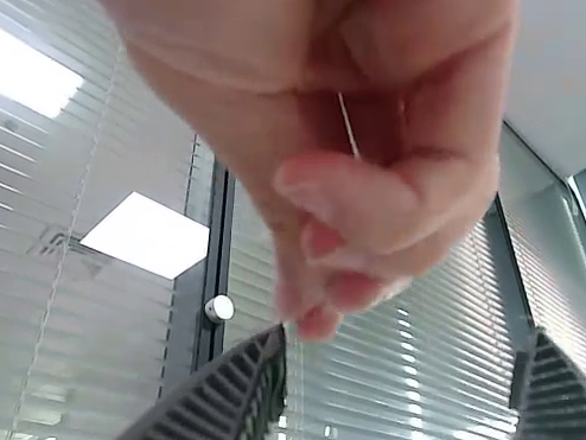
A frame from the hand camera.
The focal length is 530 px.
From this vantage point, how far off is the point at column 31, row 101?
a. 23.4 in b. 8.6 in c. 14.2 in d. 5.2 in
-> a. 23.4 in
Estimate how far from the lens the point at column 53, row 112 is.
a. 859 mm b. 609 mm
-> b. 609 mm
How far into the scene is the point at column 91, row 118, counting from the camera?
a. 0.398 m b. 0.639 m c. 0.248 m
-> b. 0.639 m
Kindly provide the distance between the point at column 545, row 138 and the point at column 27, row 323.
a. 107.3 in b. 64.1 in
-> b. 64.1 in
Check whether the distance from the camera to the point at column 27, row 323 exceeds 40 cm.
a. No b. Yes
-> b. Yes
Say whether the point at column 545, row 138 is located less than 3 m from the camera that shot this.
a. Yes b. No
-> a. Yes
